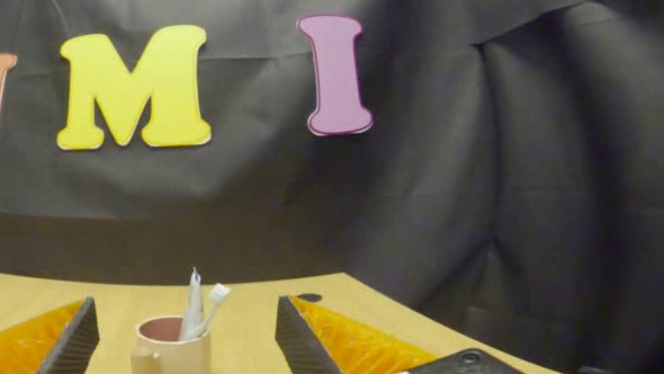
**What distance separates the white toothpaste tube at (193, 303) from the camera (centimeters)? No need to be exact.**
The camera is separated from the white toothpaste tube at (193, 303) by 32 cm.

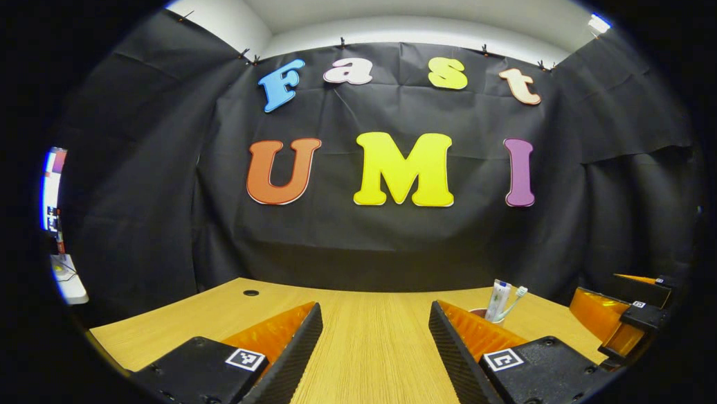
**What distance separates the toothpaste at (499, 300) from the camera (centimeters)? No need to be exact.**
The camera is separated from the toothpaste at (499, 300) by 28 cm.

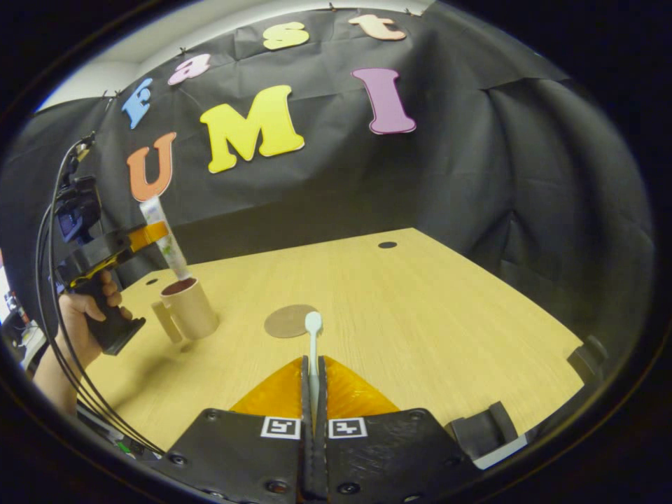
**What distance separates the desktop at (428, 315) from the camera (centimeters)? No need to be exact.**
The camera is separated from the desktop at (428, 315) by 29 cm.

